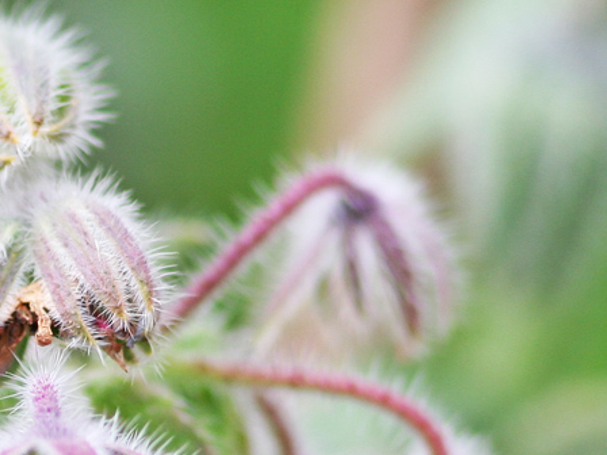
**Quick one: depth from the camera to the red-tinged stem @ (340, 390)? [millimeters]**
142 millimetres

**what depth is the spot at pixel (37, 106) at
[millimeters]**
137 millimetres

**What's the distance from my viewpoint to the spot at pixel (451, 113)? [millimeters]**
218 millimetres

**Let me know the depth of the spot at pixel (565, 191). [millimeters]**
211 millimetres

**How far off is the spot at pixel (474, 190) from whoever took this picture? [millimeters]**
215 millimetres

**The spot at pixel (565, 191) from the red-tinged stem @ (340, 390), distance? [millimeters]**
77 millimetres

